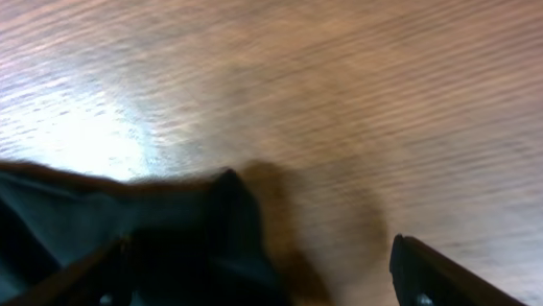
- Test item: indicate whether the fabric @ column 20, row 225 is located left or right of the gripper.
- Should be left.
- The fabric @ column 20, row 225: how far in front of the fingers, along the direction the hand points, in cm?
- It's 3.1 centimetres.
